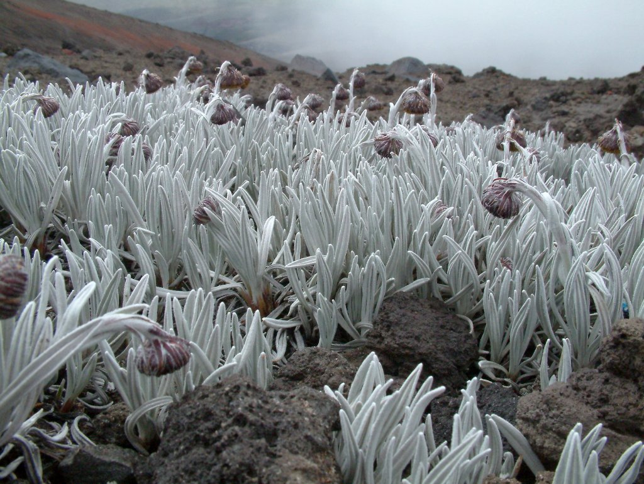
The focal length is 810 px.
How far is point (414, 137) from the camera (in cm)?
81.0
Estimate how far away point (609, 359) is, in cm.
53.5
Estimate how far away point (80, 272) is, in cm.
56.8
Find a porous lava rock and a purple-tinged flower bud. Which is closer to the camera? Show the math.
Porous lava rock: at (423, 341), depth ≈ 59.2 cm
Purple-tinged flower bud: at (162, 355), depth ≈ 44.3 cm
Depths: 44.3 < 59.2
Closer to the camera: purple-tinged flower bud
